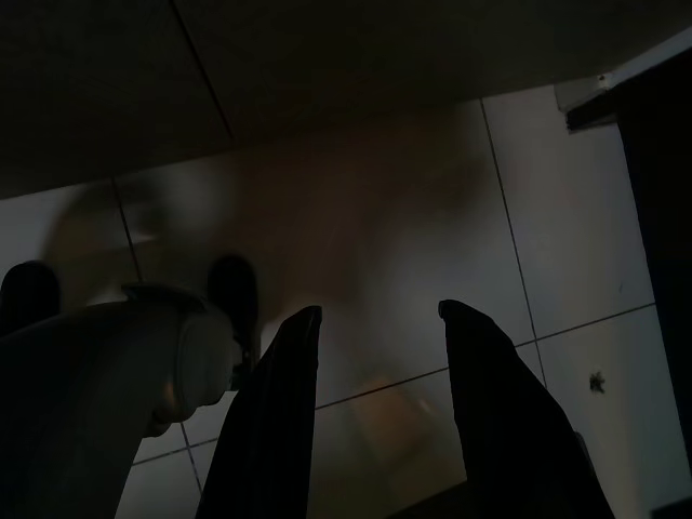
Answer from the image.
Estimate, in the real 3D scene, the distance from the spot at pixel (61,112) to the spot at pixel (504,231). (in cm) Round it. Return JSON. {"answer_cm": 57}
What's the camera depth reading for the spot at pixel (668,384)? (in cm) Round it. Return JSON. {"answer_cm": 71}
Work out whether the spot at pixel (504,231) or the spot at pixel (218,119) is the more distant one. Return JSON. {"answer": "spot at pixel (504,231)"}
